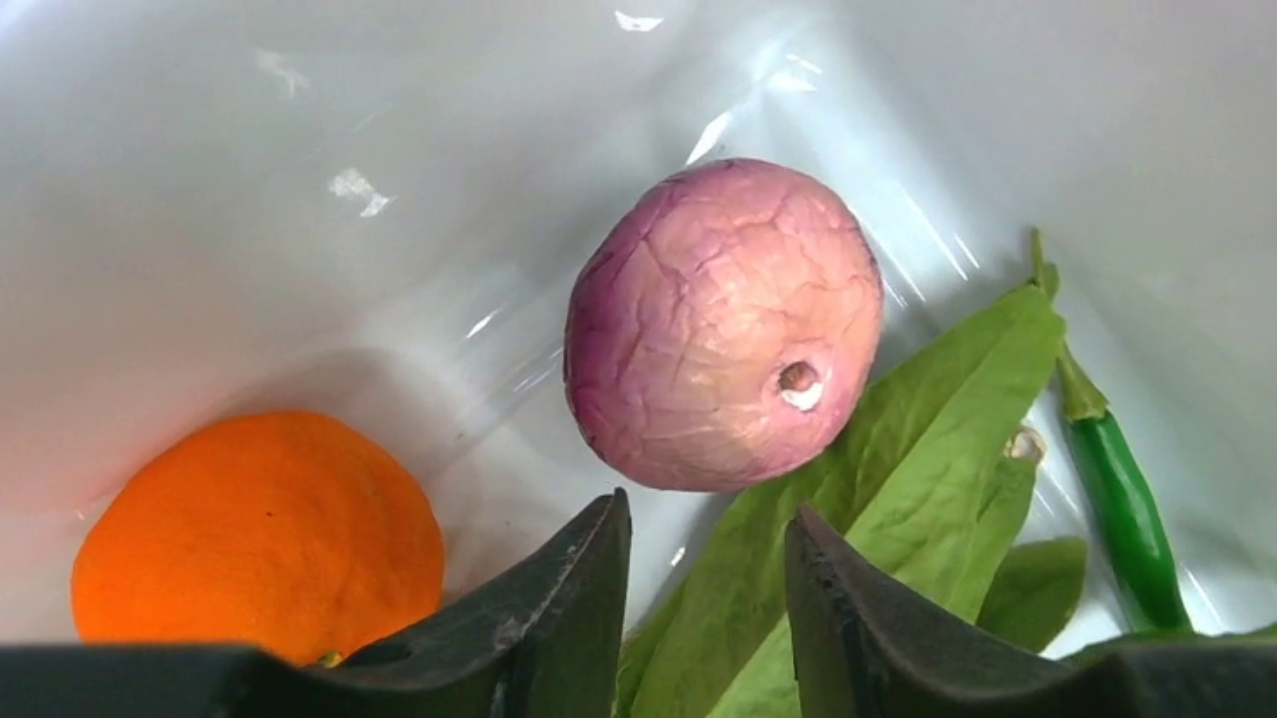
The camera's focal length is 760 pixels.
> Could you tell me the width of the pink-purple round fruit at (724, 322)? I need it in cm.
6.3
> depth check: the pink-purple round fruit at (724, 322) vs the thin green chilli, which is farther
thin green chilli
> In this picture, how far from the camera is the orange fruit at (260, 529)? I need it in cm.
14.4
